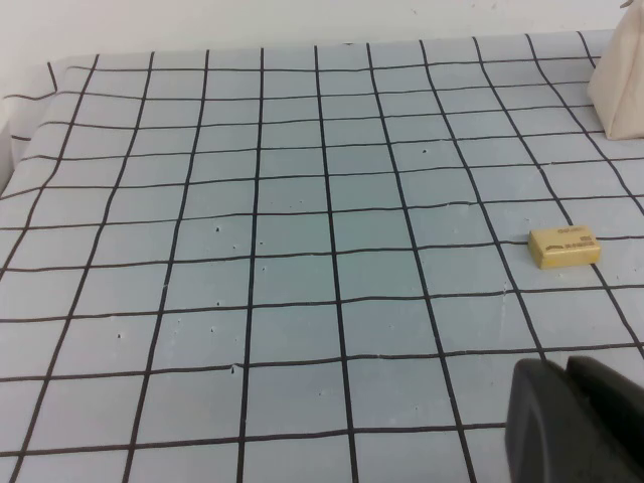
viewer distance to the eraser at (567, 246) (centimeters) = 34
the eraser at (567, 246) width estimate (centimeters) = 2
